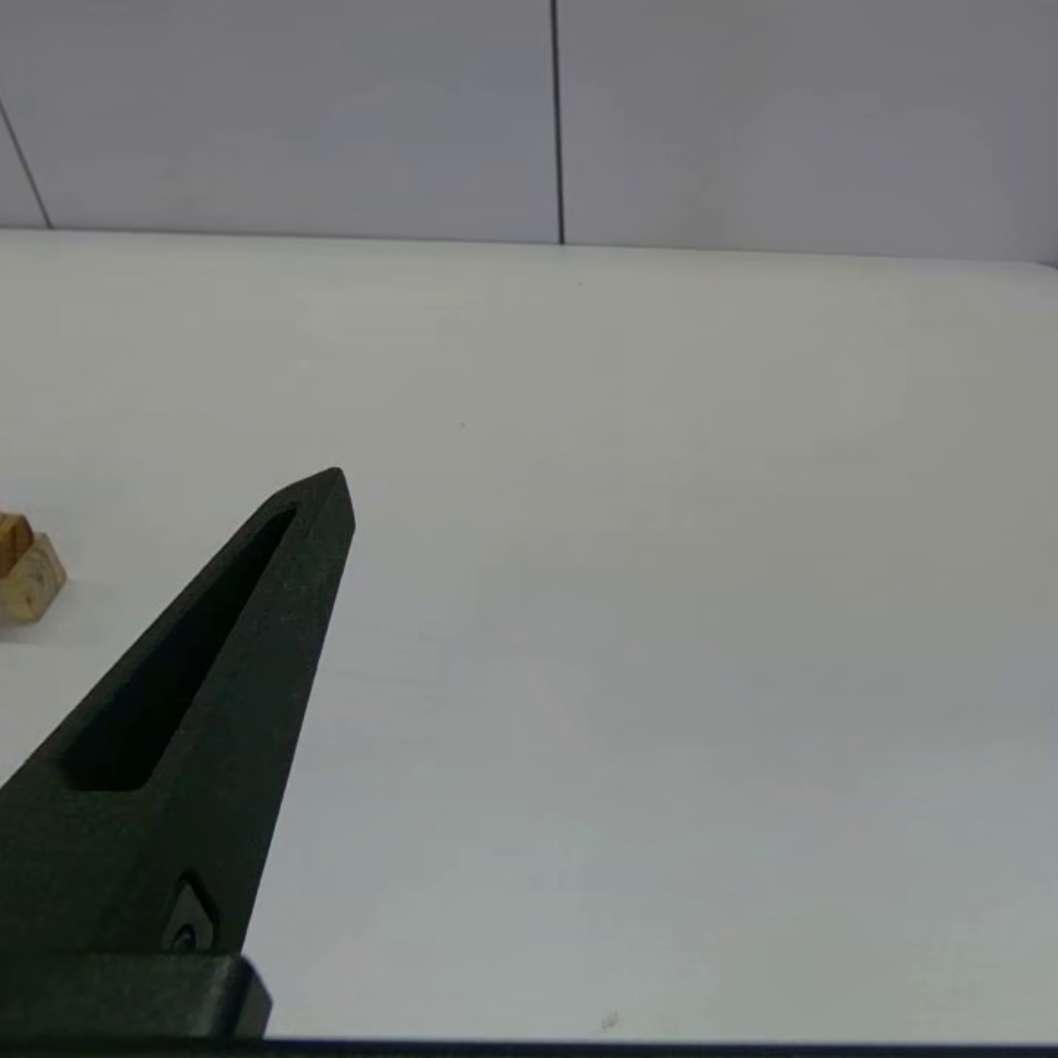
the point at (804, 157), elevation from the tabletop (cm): 7.1
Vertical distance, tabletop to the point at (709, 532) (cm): 0.0
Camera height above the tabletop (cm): 29.7
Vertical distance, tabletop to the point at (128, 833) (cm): 23.3
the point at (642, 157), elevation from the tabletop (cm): 6.8
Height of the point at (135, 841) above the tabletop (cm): 23.3
